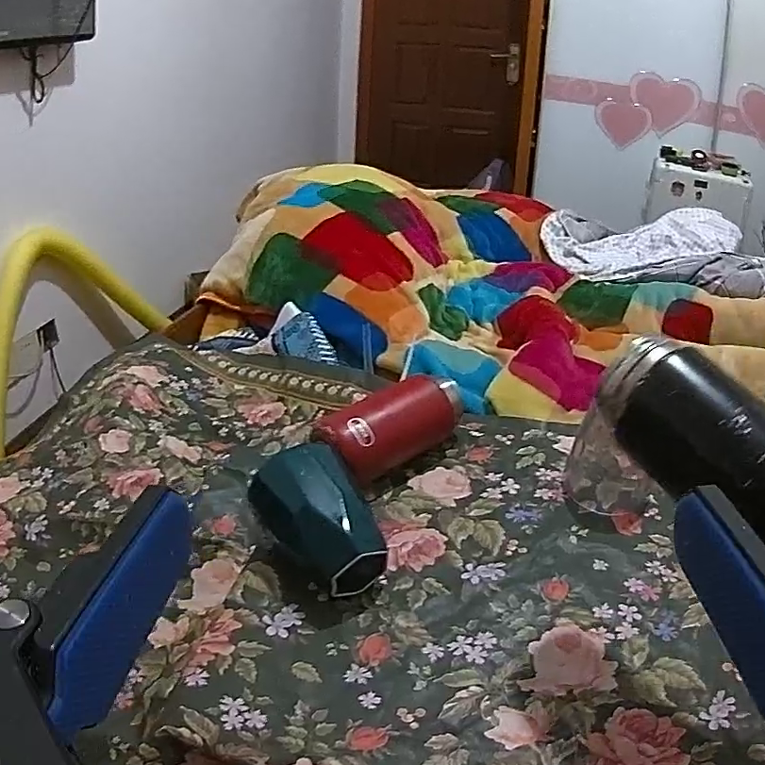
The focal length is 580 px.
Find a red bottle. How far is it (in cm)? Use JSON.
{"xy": [390, 427], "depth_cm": 43.7}
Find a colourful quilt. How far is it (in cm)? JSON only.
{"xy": [461, 276], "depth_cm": 106.0}
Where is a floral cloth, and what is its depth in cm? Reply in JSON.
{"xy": [433, 663], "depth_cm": 30.6}
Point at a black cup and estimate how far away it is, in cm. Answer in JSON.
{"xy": [725, 446], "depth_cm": 22.0}
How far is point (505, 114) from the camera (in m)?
2.75
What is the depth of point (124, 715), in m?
0.26
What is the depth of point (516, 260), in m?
1.16
